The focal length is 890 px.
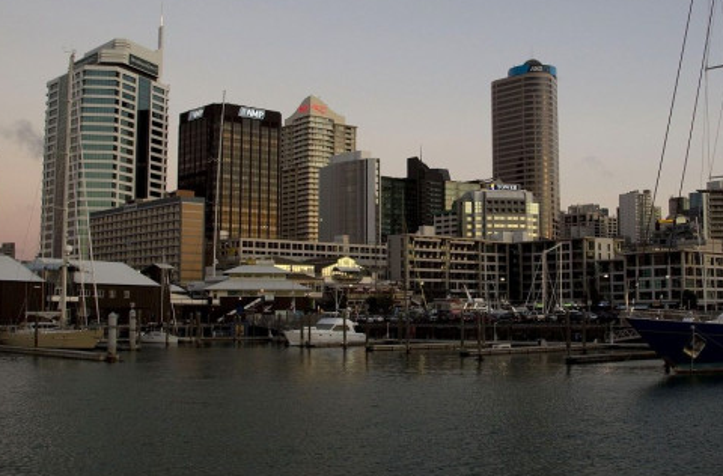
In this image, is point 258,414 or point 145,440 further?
point 258,414

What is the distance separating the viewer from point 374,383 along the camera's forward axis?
6905 centimetres

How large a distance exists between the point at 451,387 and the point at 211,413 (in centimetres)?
1963

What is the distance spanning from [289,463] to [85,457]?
900cm

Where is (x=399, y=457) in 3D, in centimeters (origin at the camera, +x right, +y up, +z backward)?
(169, -942, -3875)

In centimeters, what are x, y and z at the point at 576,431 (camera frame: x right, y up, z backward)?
(1081, -975, -4448)

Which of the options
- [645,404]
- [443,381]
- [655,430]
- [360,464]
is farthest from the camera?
[443,381]

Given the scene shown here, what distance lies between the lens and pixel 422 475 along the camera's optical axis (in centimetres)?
3507

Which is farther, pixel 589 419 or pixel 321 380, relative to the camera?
pixel 321 380

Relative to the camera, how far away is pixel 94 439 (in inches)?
1737

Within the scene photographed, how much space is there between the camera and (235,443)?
139 ft

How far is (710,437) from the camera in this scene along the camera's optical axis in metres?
41.6

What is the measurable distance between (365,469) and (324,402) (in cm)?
2075

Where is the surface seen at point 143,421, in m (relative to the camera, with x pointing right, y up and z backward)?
(-11.63, -9.82, -49.57)

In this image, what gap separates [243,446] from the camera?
137 ft

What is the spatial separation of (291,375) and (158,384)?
1212 centimetres

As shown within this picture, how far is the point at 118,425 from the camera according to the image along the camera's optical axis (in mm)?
47950

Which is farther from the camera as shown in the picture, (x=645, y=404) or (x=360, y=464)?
(x=645, y=404)

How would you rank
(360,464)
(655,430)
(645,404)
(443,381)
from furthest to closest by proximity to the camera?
(443,381), (645,404), (655,430), (360,464)

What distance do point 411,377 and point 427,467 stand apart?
121 ft

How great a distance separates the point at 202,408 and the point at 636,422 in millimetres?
25184

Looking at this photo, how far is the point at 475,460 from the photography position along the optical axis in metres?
37.9

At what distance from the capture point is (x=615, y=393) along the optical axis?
59.1m
